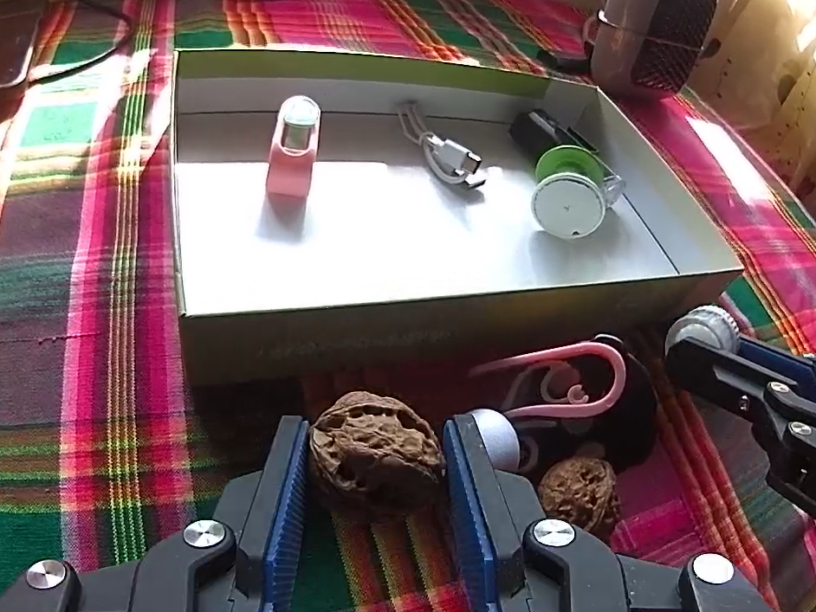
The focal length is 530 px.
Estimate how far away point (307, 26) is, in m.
0.33
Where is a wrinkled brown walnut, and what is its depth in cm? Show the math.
Pixel: (376, 453)
Endpoints: (309, 444), (442, 459)
Span in pixels = √((442 − 309)² + (459 − 444)²) = 134 px
Actual span ≈ 2.9 cm
Depth = focal length × actual span / span in pixels = 530 × 2.9 / 134 = 11.5 cm
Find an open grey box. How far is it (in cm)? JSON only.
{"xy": [376, 327], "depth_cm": 15.4}
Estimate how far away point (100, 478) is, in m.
0.13
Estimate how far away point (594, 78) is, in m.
0.39
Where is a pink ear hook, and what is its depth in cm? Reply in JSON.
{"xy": [617, 377], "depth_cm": 14.4}
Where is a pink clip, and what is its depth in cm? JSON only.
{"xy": [291, 145], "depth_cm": 21.3}
